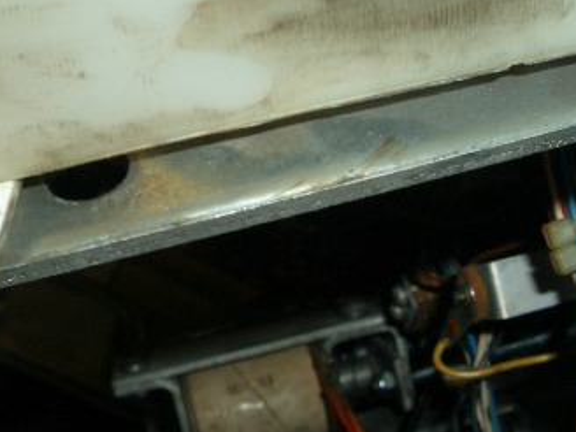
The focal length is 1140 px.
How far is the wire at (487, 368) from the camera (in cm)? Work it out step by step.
Edges: (435, 347), (556, 360)
Physical span ~ 2.8 cm
Span in pixels = sqrt((556 - 435)**2 + (360 - 347)**2) = 122 px
Distance from the camera = focal length * physical span / span in pixels = 1140 * 2.8 / 122 = 26.2 cm
